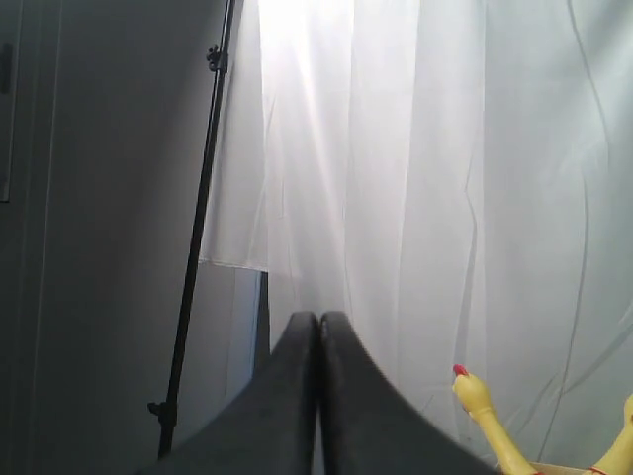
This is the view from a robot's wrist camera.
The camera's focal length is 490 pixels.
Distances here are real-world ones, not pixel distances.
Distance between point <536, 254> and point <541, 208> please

7.6 centimeters

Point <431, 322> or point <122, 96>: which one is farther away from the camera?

Point <122, 96>

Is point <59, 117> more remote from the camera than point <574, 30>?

Yes

